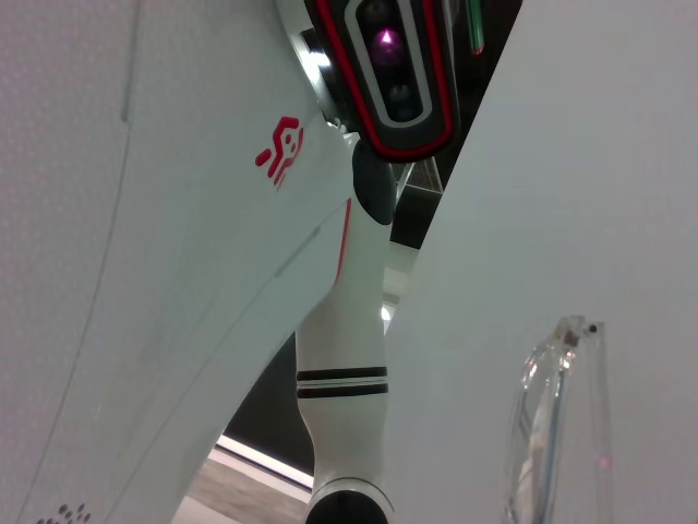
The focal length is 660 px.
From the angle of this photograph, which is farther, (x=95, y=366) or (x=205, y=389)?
(x=205, y=389)

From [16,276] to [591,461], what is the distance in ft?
2.40

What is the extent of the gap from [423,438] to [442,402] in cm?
5.0

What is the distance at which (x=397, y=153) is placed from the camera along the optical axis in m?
0.33

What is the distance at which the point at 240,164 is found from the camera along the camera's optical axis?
258 millimetres

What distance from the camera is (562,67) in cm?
95.0

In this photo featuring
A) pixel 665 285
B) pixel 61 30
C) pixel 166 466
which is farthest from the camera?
pixel 665 285

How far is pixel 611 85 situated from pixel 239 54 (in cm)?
81.0

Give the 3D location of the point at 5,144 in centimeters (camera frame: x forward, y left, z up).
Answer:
(17.4, 9.1, 3.1)

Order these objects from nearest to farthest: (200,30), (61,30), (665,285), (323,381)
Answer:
(61,30), (200,30), (323,381), (665,285)

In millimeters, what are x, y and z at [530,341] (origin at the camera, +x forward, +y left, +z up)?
(832, -219, -97)

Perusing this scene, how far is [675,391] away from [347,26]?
0.69 m

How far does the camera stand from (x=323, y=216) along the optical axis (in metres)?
0.37

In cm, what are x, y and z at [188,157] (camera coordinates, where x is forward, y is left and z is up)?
(23.2, 5.9, 3.7)

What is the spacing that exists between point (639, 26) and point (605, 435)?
22.48 inches

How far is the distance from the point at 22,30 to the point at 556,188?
806 millimetres

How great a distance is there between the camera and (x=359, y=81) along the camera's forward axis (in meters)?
0.28

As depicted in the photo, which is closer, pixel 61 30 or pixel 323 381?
pixel 61 30

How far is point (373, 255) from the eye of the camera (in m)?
0.47

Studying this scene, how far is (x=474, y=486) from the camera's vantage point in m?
0.79

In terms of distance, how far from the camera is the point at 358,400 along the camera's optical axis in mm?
469

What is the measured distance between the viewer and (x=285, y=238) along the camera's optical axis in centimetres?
33.2

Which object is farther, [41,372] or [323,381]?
[323,381]
